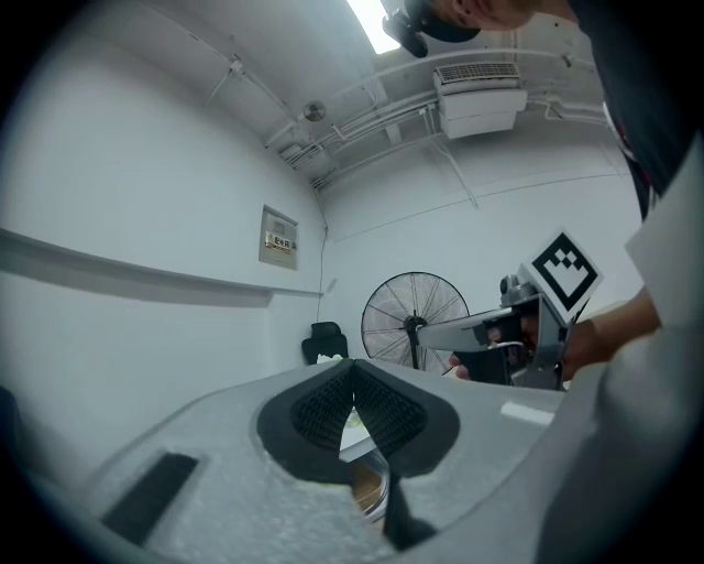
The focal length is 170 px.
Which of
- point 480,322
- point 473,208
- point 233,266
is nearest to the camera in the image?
point 480,322

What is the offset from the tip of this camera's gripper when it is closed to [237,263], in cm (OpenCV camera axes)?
(-85.2, -16.4, 97.1)

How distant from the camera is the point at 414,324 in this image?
1.147 m

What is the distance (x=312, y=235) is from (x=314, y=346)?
4.281 ft

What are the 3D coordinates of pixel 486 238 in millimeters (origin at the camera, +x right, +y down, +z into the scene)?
(1337, -400, 1361)

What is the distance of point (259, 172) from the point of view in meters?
1.366

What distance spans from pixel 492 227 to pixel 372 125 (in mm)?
1716

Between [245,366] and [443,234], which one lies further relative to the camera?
[443,234]

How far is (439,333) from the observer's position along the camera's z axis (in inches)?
6.07

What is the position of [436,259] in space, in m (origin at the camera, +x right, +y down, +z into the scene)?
(0.849, -0.196, 1.564)

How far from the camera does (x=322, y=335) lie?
5.296 feet

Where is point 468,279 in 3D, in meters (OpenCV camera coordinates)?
(1.107, 0.004, 1.398)

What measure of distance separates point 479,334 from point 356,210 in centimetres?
214.4

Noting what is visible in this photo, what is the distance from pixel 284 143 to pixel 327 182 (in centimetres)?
83.6

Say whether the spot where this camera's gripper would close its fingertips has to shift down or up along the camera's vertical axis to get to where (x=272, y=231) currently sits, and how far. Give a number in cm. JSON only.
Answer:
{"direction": "up", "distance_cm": 50.3}

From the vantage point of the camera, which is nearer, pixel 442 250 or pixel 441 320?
pixel 441 320

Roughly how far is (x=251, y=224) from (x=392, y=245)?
1.410m

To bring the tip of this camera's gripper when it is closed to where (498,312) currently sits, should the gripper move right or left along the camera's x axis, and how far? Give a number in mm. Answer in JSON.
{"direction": "right", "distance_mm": 124}

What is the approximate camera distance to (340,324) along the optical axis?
74.82 inches

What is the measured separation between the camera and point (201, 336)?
85.7 centimetres

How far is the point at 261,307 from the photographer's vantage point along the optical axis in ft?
4.408

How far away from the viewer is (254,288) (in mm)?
1265

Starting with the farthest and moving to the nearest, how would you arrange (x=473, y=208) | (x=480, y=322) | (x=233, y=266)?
(x=473, y=208) > (x=233, y=266) > (x=480, y=322)

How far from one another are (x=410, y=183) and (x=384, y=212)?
49.1 centimetres

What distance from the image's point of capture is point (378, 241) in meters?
1.869

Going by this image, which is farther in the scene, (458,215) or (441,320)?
(458,215)

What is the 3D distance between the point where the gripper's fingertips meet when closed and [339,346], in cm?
171.2
